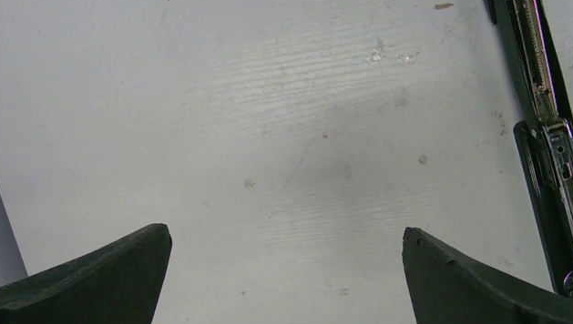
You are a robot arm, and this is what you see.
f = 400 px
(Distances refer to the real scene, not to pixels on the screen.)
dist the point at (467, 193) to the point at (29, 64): 37 cm
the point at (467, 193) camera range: 30 cm
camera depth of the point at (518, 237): 30 cm
